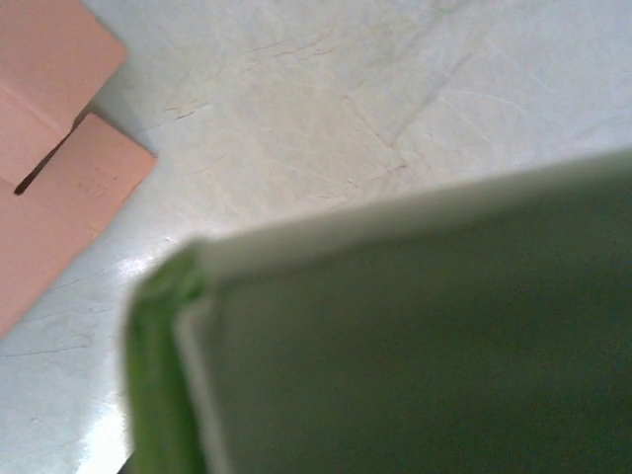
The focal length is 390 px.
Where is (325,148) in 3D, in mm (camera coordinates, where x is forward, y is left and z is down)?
(209, -8, -48)

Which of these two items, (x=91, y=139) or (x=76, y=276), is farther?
(x=76, y=276)

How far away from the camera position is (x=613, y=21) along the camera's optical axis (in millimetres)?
232

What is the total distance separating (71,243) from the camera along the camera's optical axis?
7.10 inches

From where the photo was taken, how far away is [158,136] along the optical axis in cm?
17.8

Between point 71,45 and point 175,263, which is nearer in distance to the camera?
point 71,45

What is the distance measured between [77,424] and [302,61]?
257 millimetres

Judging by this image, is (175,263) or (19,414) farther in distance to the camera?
(19,414)

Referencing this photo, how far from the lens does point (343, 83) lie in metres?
0.20

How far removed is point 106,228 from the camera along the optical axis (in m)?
0.19

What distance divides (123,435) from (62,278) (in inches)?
5.27

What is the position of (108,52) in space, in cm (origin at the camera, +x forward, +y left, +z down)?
(14.9, 7.9, -7.2)

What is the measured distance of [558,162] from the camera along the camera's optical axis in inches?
10.84

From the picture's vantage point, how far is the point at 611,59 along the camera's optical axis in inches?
9.69

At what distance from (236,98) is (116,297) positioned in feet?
0.41

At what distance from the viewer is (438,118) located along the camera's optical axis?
0.734 feet

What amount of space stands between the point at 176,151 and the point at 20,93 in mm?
65
